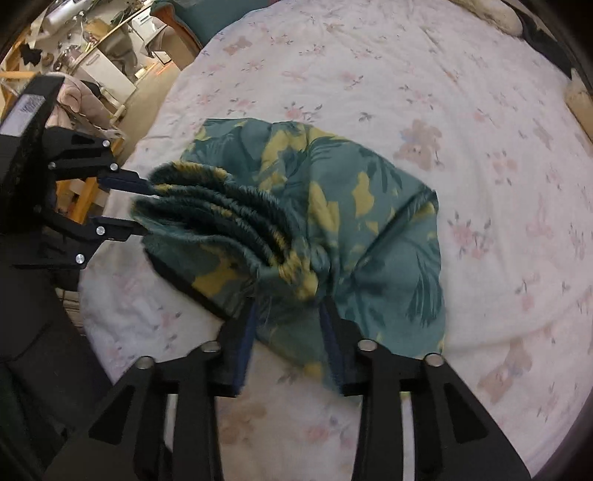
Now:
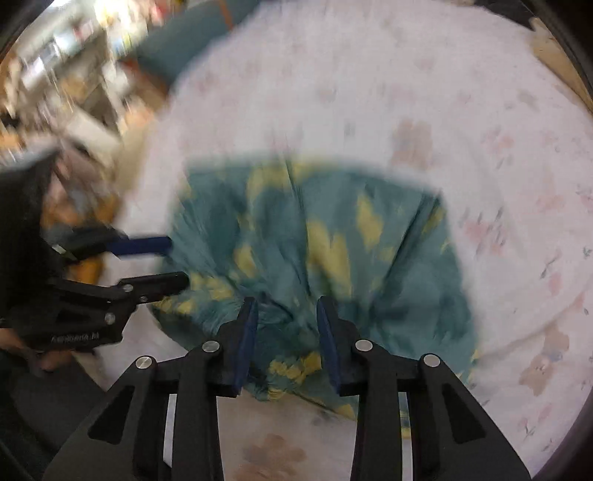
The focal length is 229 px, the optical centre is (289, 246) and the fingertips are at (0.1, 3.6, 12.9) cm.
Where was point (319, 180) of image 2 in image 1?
[330, 147]
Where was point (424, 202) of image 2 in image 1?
[420, 193]
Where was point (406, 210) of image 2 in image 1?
[401, 194]
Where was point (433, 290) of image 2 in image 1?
[412, 273]
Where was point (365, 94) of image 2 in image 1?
[388, 88]
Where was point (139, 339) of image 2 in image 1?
[124, 273]
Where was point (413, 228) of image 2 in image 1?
[404, 212]
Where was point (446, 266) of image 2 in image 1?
[430, 255]
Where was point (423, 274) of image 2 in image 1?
[406, 257]
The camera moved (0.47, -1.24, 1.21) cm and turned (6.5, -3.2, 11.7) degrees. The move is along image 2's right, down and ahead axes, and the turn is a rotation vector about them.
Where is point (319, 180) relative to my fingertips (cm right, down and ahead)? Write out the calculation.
Match in image 1: (330, 147)
Lens distortion: small
Without the rotation = (330, 147) rotated by (-6.5, 3.2, -11.7) degrees = (323, 168)
Shift in y = 168 - 180 = -12 px
Pixels from centre = 168 - 246 = -78 px
Depth = (focal length * move down - pixels from centre * move ahead) / shift = (229 * (-1.24) - (-78) * 1.21) / (-12) = (-283.96 - (-94.38)) / (-12) = -189.58 / (-12) = 15.8 cm
Right of the camera: about 2.2 cm
Down from the camera: about -4.7 cm
From the fingertips = (right, down, depth) - fingertips = (2.2, -4.7, 15.8) - (0.1, 3.6, 12.9) = (2.1, -8.3, 2.9) cm
If I closed now, would that point be between the fingertips? no
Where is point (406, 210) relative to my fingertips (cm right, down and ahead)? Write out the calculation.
Match in image 1: (401, 194)
Lens distortion: too large to triangulate
Estimated depth: about 13.6 cm
Right of the camera: about 7.8 cm
Down from the camera: about -2.4 cm
From the fingertips = (right, down, depth) - fingertips = (7.8, -2.4, 13.6) - (0.1, 3.6, 12.9) = (7.7, -6.0, 0.7) cm
If I closed now, would that point be between the fingertips? no
